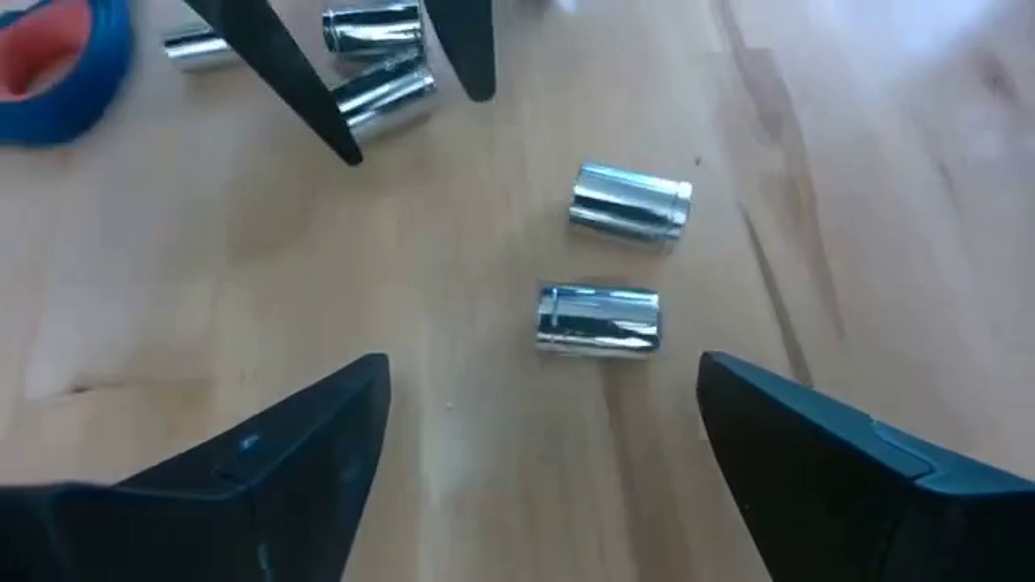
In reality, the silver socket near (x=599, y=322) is 0.016 meters wide.
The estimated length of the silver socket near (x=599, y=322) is 0.027 meters.
